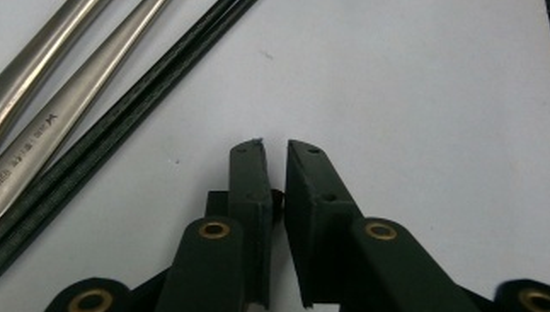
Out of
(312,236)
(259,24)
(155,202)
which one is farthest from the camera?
(259,24)

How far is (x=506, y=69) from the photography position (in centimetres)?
13.9

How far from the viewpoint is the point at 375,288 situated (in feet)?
0.194

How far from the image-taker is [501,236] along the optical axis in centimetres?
11.7

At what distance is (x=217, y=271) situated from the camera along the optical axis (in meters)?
0.057

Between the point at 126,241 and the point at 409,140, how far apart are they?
0.092 m

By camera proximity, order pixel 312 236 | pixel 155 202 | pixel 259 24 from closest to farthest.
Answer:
pixel 312 236
pixel 155 202
pixel 259 24

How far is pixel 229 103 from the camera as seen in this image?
11.9 centimetres

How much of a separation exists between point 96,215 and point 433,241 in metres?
0.098

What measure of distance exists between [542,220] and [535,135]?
1.14 inches

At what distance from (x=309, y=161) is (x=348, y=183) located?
0.032m

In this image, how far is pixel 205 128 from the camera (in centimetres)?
11.5

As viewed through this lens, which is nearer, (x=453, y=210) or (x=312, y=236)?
(x=312, y=236)

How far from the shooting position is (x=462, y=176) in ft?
0.399

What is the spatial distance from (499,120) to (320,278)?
93 millimetres

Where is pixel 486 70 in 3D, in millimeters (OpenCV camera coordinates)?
(74, -30, 137)

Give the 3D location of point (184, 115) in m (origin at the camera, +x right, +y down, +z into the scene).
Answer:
(-0.029, -0.013, 0.115)

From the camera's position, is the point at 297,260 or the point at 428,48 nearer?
the point at 297,260

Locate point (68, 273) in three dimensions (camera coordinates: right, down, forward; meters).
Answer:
(-0.056, 0.032, 0.095)

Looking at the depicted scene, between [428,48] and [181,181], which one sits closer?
[181,181]

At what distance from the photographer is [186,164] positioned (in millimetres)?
110

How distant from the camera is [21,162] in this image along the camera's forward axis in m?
0.100

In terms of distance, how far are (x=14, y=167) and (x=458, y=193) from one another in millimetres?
133
